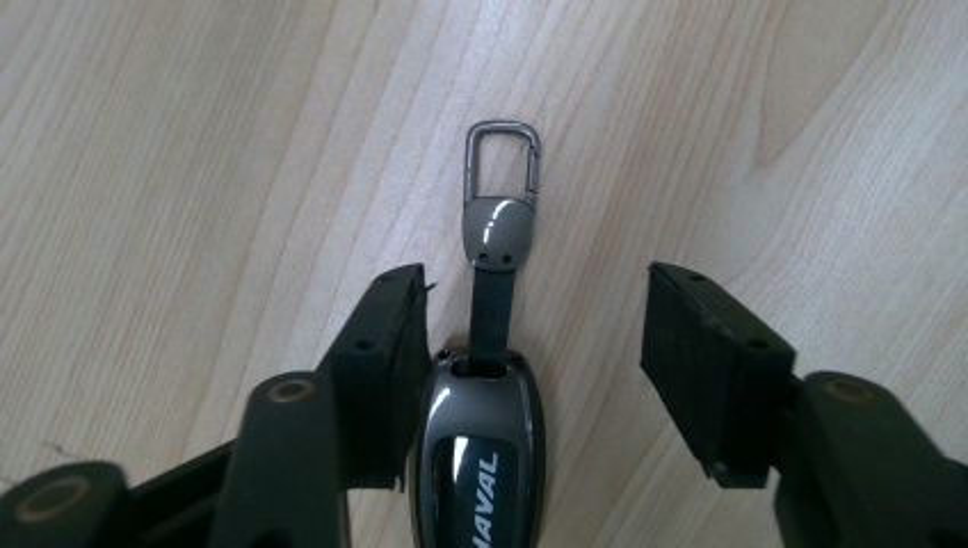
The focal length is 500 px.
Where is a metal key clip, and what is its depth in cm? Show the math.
Pixel: (498, 218)
Edges: (495, 270), (504, 122)
Apparent span = sqrt((504 - 495)**2 + (270 - 122)**2) = 148 px
Real span ~ 4.2 cm
Depth = focal length * real span / apparent span = 500 * 4.2 / 148 = 14.2 cm
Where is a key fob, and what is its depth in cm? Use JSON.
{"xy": [478, 460], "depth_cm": 14.2}
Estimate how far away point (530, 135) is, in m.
0.139
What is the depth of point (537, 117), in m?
0.141
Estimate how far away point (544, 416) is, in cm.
15.8
